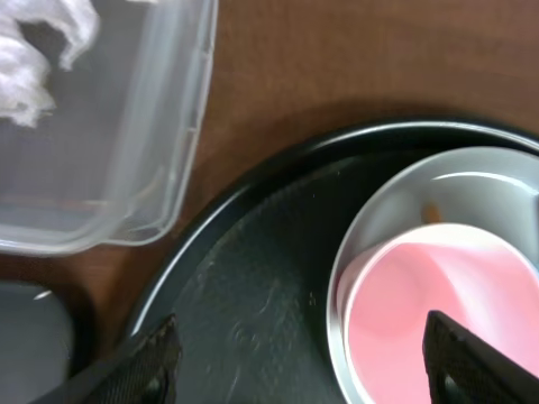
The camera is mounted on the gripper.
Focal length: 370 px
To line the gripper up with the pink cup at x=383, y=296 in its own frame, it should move 5 cm to the right and 7 cm down.
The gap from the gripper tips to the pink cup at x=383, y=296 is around 12 cm.
